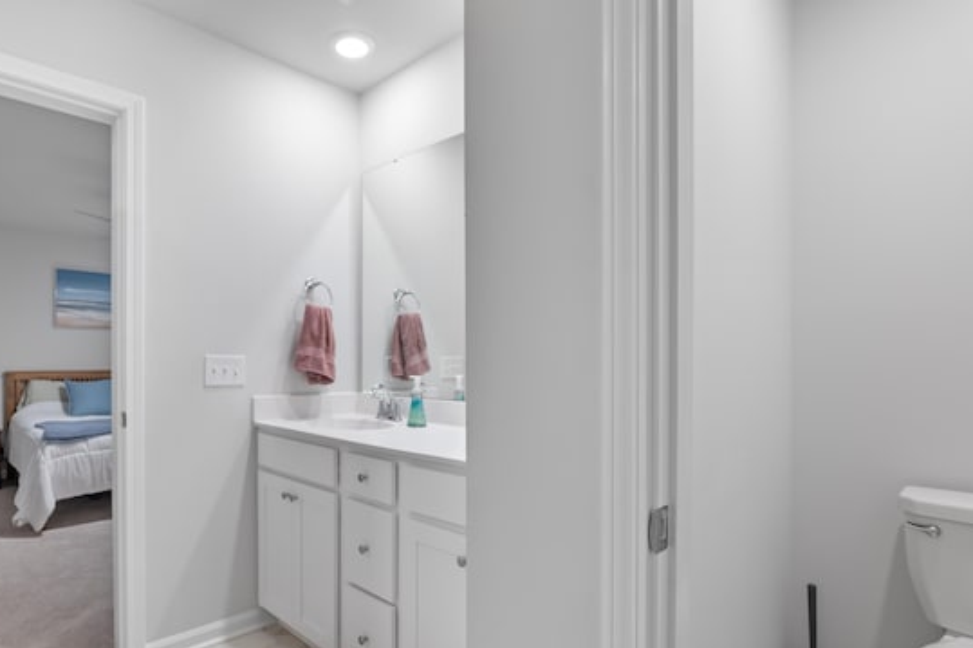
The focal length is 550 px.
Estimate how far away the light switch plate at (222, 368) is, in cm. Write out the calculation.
Edge pixels: (204, 370), (245, 370)
Actual size ≈ 16.6 cm
Apparent size = 245 − 204 = 41 px
Depth = focal length × actual size / apparent size = 550 × 16.6 / 41 = 222.7 cm
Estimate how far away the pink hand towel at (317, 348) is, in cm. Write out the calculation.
Edge pixels: (313, 303), (313, 383)
Actual size ≈ 35.1 cm
Apparent size = 383 − 303 = 80 px
Depth = focal length × actual size / apparent size = 550 × 35.1 / 80 = 241.3 cm
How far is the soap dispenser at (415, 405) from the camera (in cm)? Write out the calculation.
Edge pixels: (416, 376), (416, 428)
Actual size ≈ 20.7 cm
Apparent size = 428 − 376 = 52 px
Depth = focal length × actual size / apparent size = 550 × 20.7 / 52 = 218.9 cm
